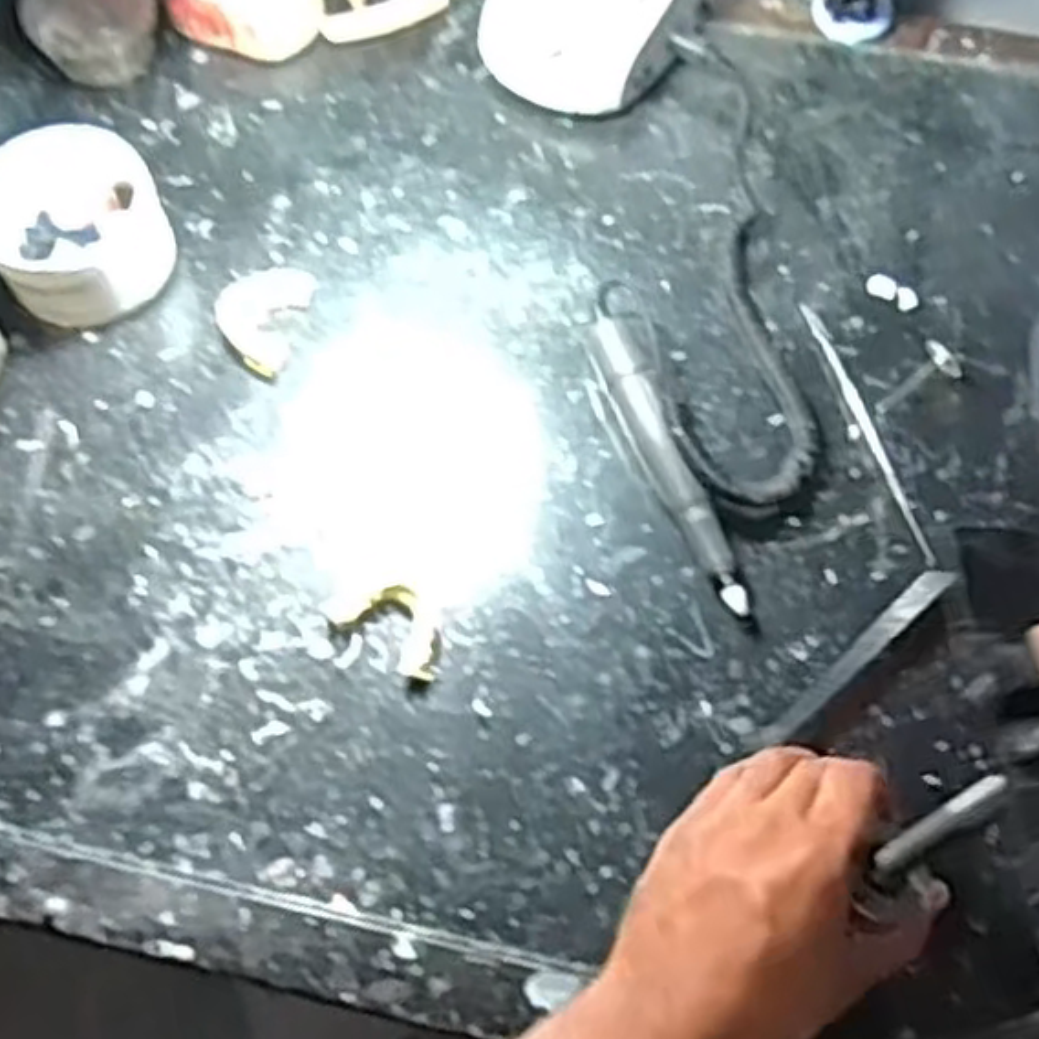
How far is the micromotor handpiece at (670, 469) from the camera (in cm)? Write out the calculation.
Opposite edges: (620, 313), (735, 620)
True size ~ 16.8 cm
Size in the image = sqrt((735 - 620)**2 + (620 - 313)**2) = 328 px
Focal length ~ 1220 px
Distance = focal length * true size / size in the image = 1220 * 16.8 / 328 = 62.5 cm
